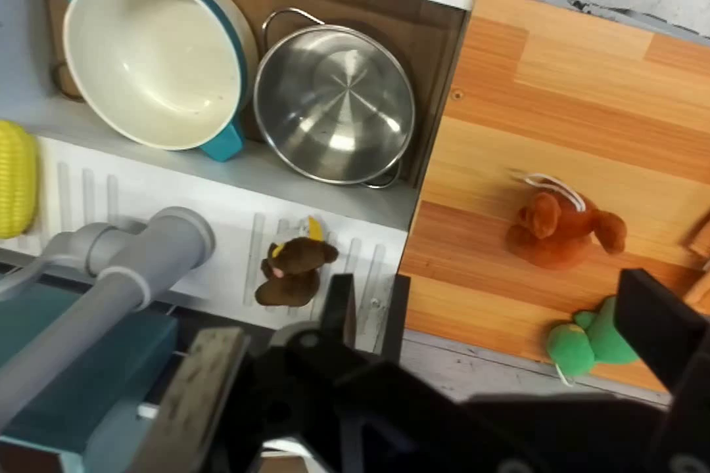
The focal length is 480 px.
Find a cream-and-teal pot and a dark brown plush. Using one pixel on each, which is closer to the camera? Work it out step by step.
Cream-and-teal pot: at (158, 73), depth ≈ 39.6 cm
Dark brown plush: at (292, 270), depth ≈ 32.0 cm
Depths: 32.0 < 39.6
Closer: dark brown plush
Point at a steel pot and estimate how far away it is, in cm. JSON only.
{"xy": [336, 104], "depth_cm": 38.9}
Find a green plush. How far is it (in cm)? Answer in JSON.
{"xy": [593, 345], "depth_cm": 34.7}
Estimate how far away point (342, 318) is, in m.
0.12
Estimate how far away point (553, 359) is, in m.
0.36
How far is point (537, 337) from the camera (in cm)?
37.5
